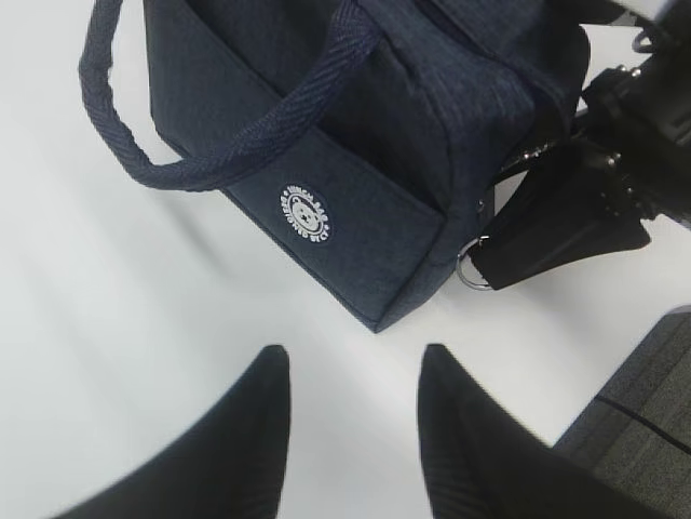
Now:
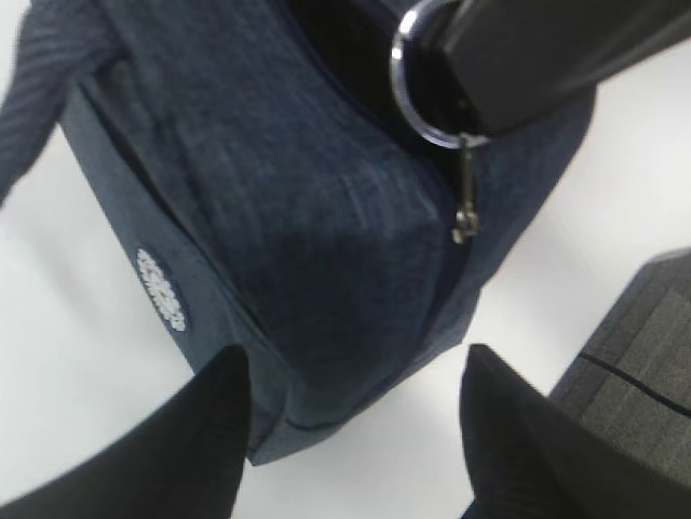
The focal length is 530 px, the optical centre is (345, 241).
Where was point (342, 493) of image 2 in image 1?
[392, 490]
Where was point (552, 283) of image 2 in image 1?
[583, 325]
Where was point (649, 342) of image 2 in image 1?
[666, 400]
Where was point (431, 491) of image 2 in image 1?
hidden
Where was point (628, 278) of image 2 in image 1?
[652, 326]
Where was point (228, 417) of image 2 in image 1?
on the gripper
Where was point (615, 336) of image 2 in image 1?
[633, 392]
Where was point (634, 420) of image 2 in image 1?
[648, 476]
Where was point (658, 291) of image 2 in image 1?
[677, 350]
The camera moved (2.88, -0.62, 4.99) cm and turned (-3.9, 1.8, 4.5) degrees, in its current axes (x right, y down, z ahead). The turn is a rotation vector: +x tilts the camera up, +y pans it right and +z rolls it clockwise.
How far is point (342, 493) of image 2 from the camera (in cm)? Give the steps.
Same point in image 1: (392, 490)
Lens distortion: small
Corrected for the turn = (392, 490) rotated by (3.9, -1.8, -4.5) degrees = (392, 443)
Parallax in x = 392 - 342 = 50 px
Pixels from centre = 392 - 345 = 47 px
Depth = (focal length × move right - pixels from centre × move ahead) / parallax = (530 × 2.88 - 47 × 4.99) / 50 = (1526.4 - 234.53) / 50 = 1291.87 / 50 = 25.8 cm
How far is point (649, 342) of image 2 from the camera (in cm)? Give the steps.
Same point in image 1: (666, 400)
Lens distortion: small
Corrected for the turn = (666, 400) rotated by (3.9, -1.8, -4.5) degrees = (648, 335)
Parallax in y = 335 - 342 = -7 px, too small to triangulate
Estimated depth ≈ 113.1 cm
